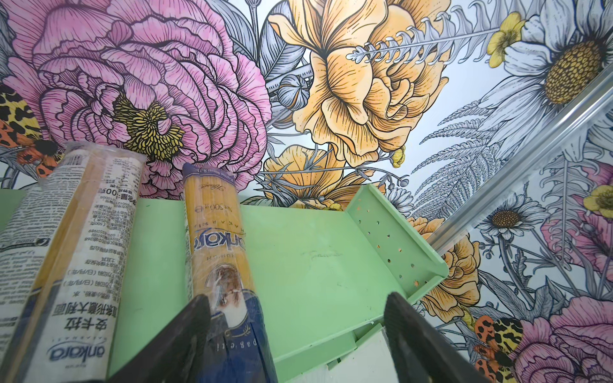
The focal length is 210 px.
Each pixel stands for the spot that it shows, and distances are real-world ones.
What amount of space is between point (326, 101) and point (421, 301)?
0.604 metres

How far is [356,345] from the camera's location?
1.379 feet

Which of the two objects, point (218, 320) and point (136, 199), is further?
point (136, 199)

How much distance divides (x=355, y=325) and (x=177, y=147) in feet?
1.184

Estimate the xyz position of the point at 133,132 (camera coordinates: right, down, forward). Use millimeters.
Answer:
(-254, -74, 332)

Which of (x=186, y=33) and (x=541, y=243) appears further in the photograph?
(x=541, y=243)

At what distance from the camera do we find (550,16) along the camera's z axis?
1.121ft

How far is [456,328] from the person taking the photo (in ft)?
1.745

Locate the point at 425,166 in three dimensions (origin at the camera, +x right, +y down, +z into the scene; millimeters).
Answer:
(277, -37, 470)

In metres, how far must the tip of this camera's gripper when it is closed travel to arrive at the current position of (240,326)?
0.107

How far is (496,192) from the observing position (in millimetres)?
513

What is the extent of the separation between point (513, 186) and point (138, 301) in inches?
28.06

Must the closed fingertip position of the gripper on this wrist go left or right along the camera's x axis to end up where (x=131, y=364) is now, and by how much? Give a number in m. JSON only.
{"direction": "left", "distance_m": 0.045}

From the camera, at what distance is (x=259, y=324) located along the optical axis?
18.4 cm

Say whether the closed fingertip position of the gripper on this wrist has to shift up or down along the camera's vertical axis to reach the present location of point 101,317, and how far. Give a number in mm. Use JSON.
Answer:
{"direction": "down", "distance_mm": 34}

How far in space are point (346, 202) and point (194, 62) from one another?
0.372m

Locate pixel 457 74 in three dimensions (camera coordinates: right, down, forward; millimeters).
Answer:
(273, -177, 369)

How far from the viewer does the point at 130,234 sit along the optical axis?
20.5 centimetres

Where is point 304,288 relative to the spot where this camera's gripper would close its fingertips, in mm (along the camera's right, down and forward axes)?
(8, 74, 182)

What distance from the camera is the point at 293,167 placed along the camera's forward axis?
0.414 meters

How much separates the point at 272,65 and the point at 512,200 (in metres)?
0.600

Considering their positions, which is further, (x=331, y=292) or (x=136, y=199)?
(x=331, y=292)

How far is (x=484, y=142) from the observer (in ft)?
1.506

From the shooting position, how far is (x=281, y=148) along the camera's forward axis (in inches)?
15.31

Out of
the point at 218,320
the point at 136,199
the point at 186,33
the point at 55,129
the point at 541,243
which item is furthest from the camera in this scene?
the point at 541,243

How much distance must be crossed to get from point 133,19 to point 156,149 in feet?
0.540

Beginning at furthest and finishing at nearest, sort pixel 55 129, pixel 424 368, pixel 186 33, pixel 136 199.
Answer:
pixel 55 129, pixel 186 33, pixel 136 199, pixel 424 368
